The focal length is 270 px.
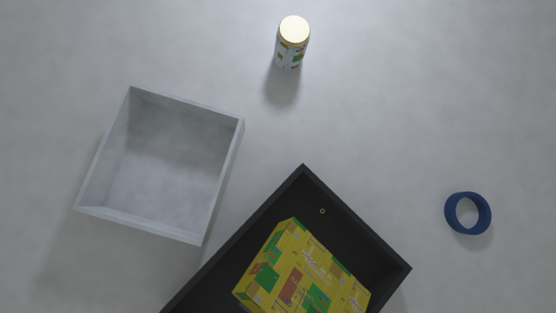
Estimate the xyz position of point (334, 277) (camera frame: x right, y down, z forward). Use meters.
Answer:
(0.103, 0.220, 0.495)

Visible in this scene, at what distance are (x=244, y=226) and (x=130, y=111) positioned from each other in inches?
13.23

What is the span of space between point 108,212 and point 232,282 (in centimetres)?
28.3

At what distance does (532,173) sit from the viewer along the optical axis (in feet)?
2.226

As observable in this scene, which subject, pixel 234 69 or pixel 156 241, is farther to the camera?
pixel 234 69

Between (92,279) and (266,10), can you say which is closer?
(92,279)

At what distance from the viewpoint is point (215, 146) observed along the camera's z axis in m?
0.618

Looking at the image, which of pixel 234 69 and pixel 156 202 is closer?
pixel 156 202

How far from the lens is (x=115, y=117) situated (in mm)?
524

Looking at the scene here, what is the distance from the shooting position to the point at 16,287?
53.6 centimetres

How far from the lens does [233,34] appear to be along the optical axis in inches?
26.56

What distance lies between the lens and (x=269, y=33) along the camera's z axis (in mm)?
684

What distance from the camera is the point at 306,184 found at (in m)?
0.621

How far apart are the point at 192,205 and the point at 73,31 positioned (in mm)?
500

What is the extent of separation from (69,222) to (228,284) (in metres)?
0.356

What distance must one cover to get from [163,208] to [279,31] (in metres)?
0.446

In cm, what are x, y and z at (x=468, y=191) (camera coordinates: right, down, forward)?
(44.2, 8.1, 63.0)

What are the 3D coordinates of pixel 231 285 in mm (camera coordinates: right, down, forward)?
(-97, 271, 569)

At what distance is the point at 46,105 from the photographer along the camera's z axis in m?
0.604

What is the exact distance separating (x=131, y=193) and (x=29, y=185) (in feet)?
0.684

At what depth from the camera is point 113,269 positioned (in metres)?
0.557
